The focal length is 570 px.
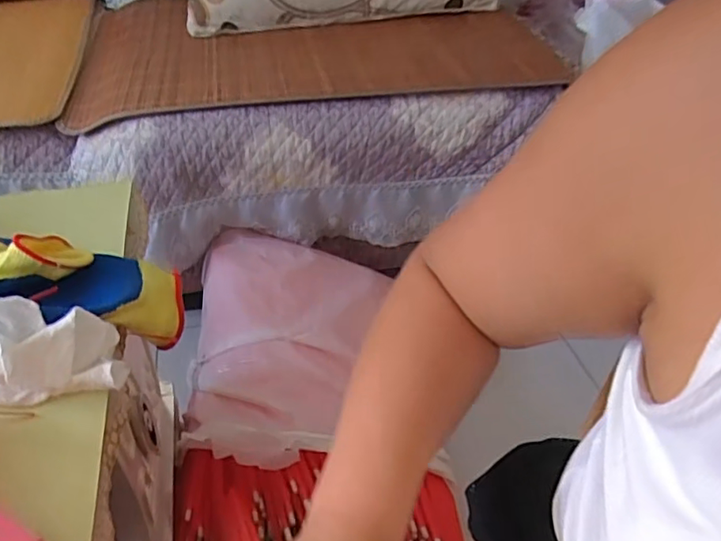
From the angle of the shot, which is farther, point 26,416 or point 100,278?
point 100,278

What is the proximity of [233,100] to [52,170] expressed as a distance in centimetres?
34.2

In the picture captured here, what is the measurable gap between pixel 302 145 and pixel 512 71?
47.2 cm

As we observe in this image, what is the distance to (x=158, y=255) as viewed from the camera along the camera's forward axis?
38.55 inches

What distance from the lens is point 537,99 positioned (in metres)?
1.022

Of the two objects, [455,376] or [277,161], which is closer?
[455,376]

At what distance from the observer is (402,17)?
1286mm

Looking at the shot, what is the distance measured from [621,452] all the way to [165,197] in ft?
2.637

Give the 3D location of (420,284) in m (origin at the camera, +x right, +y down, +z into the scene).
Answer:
(0.038, 0.010, 0.386)

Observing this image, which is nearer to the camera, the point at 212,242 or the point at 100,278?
the point at 100,278

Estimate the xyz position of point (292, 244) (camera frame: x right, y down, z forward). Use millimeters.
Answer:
(-130, -48, 1060)

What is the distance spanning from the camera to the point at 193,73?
3.379 ft

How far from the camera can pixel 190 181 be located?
0.913 m

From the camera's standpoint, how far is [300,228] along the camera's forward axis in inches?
41.37

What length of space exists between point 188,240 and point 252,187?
15.3cm

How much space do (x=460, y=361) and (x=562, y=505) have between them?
0.100 meters

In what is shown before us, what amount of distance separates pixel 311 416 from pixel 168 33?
89.8 centimetres

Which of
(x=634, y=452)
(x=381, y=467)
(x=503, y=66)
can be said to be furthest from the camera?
(x=503, y=66)

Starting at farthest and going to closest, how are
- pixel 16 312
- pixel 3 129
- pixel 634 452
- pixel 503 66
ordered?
pixel 503 66 > pixel 3 129 > pixel 16 312 > pixel 634 452

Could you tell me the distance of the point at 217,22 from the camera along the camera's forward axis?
3.810 feet

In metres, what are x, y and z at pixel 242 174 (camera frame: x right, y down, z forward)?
(-0.199, -0.158, 0.935)

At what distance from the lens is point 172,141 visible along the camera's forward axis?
2.936ft

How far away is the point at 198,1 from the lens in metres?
1.169
